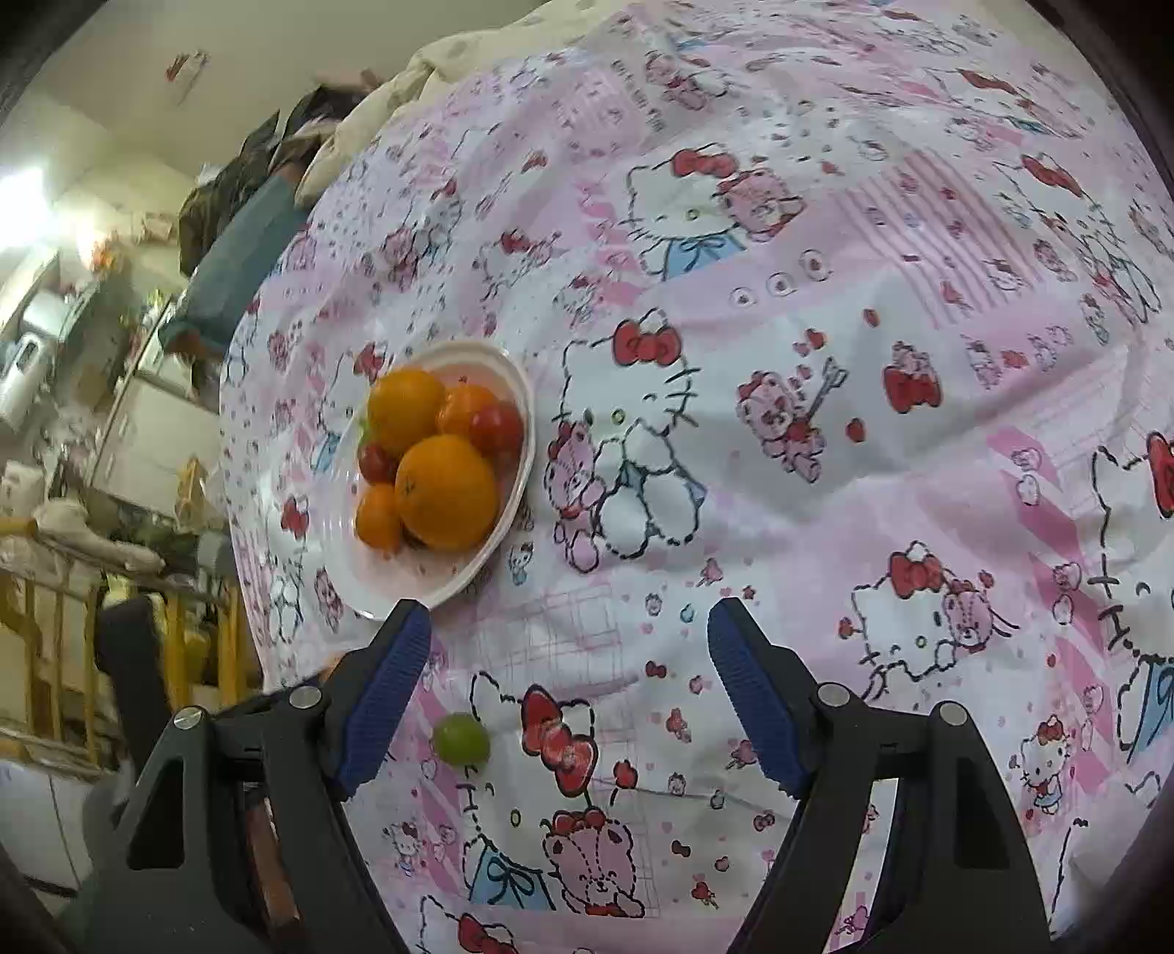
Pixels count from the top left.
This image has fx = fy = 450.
Grasp planning: width of the small orange seen at [446, 488] (inches)?
Answer: approximately 2.2 inches
Could you estimate how far the small orange seen at [446, 488] is from the camera (inches)?
Answer: approximately 9.0 inches
Let me know the depth of the green fruit seen at [458, 737]. Give it in inches.
Answer: approximately 8.1 inches
